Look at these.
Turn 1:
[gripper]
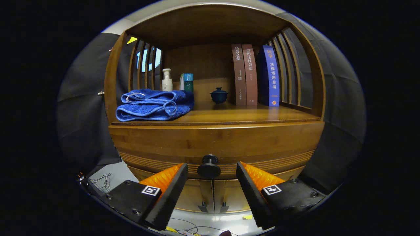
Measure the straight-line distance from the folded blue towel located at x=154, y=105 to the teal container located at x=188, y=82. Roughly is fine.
Approx. 0.21 meters
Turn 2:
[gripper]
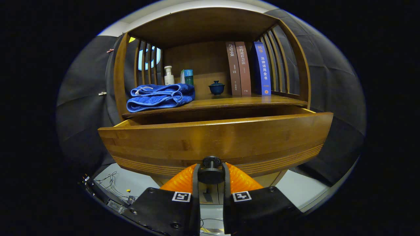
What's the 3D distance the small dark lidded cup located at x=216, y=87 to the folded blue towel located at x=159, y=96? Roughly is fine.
Approx. 0.25 meters
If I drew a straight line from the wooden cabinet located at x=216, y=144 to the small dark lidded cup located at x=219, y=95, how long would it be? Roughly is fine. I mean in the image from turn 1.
Approx. 0.25 meters
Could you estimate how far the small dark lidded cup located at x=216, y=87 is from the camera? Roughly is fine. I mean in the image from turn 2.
Approx. 0.42 meters
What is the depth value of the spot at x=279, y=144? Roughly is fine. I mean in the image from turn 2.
Approx. 0.14 meters
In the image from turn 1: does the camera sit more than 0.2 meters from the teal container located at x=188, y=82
Yes
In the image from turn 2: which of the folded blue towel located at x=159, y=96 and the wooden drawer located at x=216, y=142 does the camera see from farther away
The folded blue towel
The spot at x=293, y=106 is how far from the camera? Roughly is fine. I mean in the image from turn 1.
Approx. 0.27 meters
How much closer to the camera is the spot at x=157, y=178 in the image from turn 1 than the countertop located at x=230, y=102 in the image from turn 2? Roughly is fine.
0.15 meters
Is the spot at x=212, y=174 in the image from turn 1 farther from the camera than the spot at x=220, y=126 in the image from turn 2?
Yes
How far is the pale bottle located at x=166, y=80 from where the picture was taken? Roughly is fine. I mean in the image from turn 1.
Approx. 0.36 meters
